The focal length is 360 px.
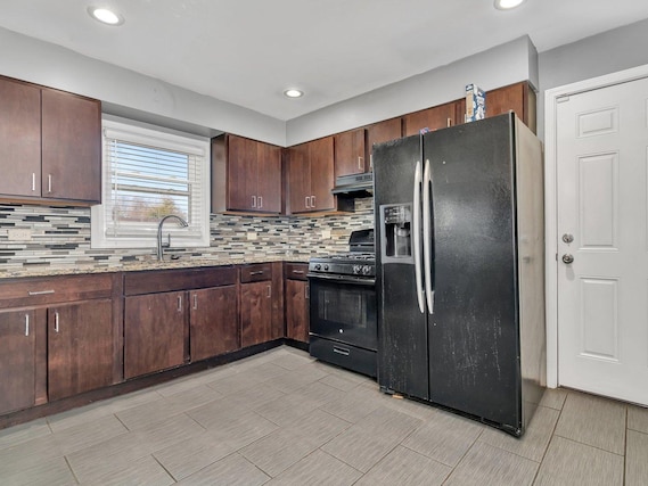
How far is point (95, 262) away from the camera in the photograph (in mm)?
3003

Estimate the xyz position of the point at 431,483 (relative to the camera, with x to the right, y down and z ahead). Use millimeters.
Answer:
(480, 1073, 1573)

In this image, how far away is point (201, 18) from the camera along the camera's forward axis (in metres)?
2.26

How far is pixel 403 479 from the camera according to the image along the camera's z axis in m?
1.61

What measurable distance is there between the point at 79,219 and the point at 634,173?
4.02 metres

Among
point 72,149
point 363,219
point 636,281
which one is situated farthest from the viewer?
point 363,219

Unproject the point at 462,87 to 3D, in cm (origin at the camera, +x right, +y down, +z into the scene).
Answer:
(107, -120, 271)

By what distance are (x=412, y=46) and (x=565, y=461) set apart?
267cm

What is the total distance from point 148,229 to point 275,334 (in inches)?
61.2

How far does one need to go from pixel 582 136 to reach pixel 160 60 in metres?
3.12

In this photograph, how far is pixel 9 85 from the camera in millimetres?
2396

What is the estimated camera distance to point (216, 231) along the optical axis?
3819mm

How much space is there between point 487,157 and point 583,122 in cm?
100

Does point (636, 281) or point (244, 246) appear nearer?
point (636, 281)

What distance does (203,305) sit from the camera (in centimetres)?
305

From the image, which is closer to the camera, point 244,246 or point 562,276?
point 562,276

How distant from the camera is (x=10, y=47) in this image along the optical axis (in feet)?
7.87

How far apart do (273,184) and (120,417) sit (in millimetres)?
2549

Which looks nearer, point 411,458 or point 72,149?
point 411,458

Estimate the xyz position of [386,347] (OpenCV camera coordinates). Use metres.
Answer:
(0.44, 0.73, 2.48)

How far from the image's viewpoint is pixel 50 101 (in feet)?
8.36

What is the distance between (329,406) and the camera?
2344 millimetres

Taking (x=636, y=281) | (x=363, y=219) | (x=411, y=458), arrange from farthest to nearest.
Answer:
1. (x=363, y=219)
2. (x=636, y=281)
3. (x=411, y=458)
